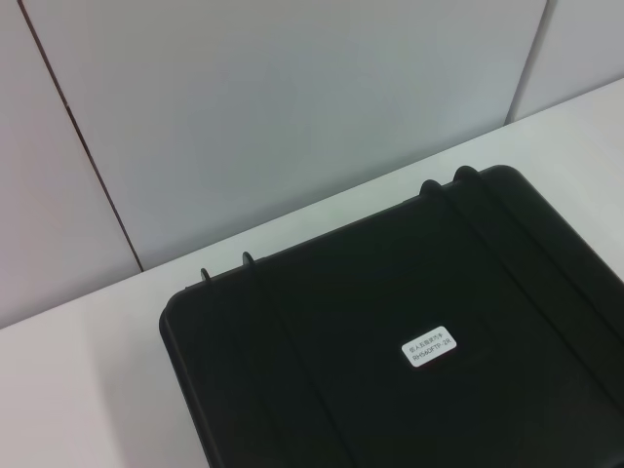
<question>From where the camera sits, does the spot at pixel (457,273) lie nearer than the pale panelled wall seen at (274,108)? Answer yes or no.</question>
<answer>yes</answer>
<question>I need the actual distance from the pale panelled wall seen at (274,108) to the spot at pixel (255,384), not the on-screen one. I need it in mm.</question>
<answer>around 220 mm</answer>
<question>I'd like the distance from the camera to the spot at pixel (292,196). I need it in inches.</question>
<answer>around 21.5 in</answer>
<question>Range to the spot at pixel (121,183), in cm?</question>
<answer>around 44.3 cm</answer>
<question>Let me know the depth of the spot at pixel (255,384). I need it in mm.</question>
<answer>around 330 mm</answer>
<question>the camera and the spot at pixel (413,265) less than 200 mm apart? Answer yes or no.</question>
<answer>no</answer>
